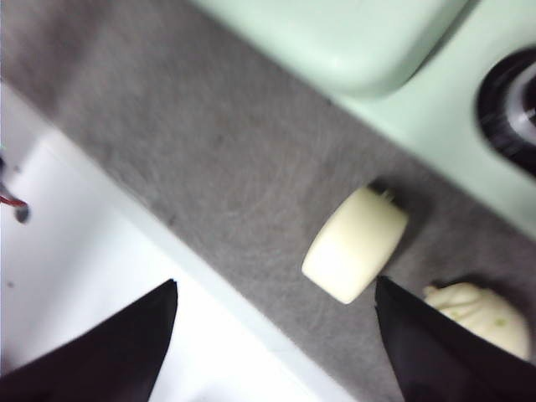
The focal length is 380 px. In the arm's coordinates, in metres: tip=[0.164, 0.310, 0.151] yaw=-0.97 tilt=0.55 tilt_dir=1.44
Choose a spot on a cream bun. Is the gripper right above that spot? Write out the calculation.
Cream bun: at (353, 243)
Where the gripper would land: (342, 253)
Gap right in the picture ≈ 0.005 m
Gap up in the picture ≈ 0.006 m
Picture right, in the arm's axes = (cos(yaw), sin(yaw)) = (cos(-0.97), sin(-0.97)) = (0.565, -0.825)
Picture up, in the arm's axes = (-sin(yaw), cos(yaw)) = (0.825, 0.565)
Move = gap right · picture right + gap up · picture up = 0.005 · (0.565, -0.825) + 0.006 · (0.825, 0.565) = (0.008, -0.001) m
Target = tip + move = (0.164, 0.310) + (0.008, -0.001) = (0.172, 0.309) m
Distance to move = √(0.008² + (-0.001)²) = 0.008 m
Lined up (within 0.02 m)? 0.008 < 0.02, so yes
